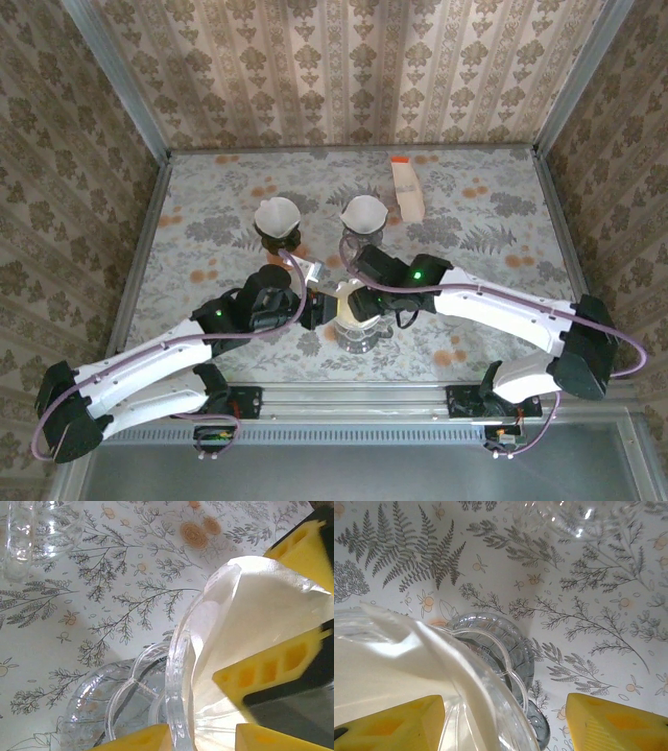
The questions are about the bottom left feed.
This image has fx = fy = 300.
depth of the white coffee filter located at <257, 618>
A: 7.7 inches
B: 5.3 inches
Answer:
B: 5.3 inches
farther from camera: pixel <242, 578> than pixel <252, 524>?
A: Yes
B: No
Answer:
B: No
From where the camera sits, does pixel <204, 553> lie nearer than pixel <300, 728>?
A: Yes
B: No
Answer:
B: No
